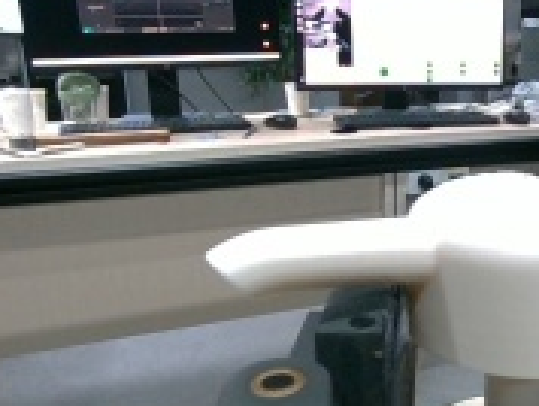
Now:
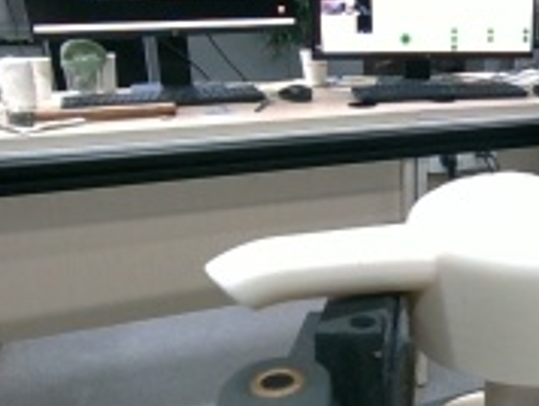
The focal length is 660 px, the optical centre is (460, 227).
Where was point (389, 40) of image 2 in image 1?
[368, 73]
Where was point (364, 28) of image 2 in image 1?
[346, 62]
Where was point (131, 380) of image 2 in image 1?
[118, 400]
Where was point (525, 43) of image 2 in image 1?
[495, 76]
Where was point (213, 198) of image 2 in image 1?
[204, 218]
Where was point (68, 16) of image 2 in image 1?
[65, 50]
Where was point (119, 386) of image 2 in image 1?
out of view
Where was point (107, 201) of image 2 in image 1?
[104, 221]
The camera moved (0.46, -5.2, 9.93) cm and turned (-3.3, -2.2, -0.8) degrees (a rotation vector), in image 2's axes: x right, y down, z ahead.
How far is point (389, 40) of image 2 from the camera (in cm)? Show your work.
Same point in image 1: (368, 73)
Lens distortion: small
With the camera's turn undone = (368, 73) rotated by (3.3, 2.2, 0.8) degrees = (395, 32)
Shift in y = 32 − 40 = -8 px, too small to triangulate
Depth by eye ≈ 169.5 cm
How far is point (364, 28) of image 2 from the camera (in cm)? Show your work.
Same point in image 1: (346, 62)
Lens distortion: small
With the camera's turn undone = (346, 62) rotated by (3.3, 2.2, 0.8) degrees = (373, 21)
Shift in x = 373 − 364 = 9 px, too small to triangulate
Depth by eye ≈ 166.9 cm
